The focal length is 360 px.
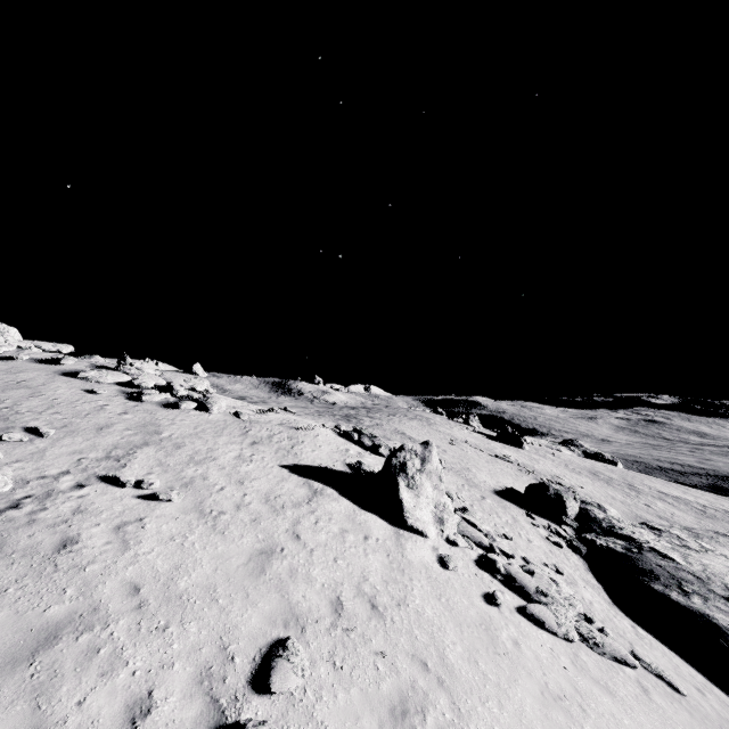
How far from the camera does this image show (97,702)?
509cm

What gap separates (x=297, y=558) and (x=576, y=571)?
13.9 meters

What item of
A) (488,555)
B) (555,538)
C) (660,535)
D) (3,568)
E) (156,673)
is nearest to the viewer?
(156,673)

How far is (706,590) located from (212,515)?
19.8m

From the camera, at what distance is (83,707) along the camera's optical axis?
16.4 feet

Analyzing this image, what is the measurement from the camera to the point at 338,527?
37.7ft

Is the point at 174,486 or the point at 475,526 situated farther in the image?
the point at 475,526

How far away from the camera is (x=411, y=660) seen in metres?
7.57

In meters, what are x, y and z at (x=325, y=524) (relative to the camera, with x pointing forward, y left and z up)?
(11.38, 1.23, -4.99)

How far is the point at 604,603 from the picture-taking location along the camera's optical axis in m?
14.2

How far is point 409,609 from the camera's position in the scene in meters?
9.09

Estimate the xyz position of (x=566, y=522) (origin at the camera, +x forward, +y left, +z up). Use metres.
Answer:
(22.47, -12.46, -9.72)

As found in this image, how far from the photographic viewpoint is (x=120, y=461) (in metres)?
11.4

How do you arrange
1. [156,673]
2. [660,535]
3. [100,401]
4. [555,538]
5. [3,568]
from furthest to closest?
[660,535] → [555,538] → [100,401] → [3,568] → [156,673]

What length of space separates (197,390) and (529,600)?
1781cm

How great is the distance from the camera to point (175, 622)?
21.8ft

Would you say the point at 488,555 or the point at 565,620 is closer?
the point at 565,620

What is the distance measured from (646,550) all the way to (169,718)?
22236 millimetres

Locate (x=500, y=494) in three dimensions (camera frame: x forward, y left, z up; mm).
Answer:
(24031, -8974, -8599)

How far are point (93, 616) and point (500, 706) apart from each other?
7828mm

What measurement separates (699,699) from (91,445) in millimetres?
19488

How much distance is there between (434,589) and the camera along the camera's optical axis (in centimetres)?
1032

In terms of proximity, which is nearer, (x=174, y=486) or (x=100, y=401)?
(x=174, y=486)
